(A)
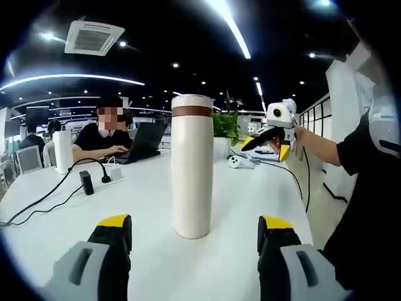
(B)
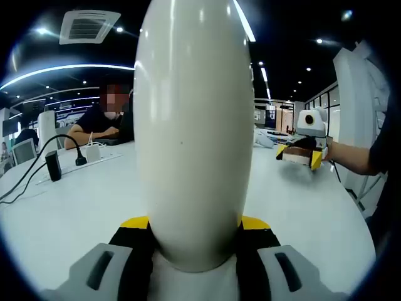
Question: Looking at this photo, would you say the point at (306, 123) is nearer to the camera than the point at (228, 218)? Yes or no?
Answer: No.

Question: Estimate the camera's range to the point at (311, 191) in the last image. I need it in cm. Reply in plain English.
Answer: Along the camera's viewing axis, the point at (311, 191) in the last image is 13.4 centimeters out.

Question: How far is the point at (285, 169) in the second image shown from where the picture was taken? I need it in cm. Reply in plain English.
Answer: The distance from the camera to the point at (285, 169) in the second image shown is 23.2 centimeters.

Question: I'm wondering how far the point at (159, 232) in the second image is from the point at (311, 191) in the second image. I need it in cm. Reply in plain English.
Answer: distance from the point at (311, 191) in the second image to the point at (159, 232) in the second image is roughly 19.2 centimeters

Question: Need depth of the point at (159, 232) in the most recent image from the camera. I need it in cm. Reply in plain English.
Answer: The point at (159, 232) in the most recent image is at a depth of 6.7 centimeters.

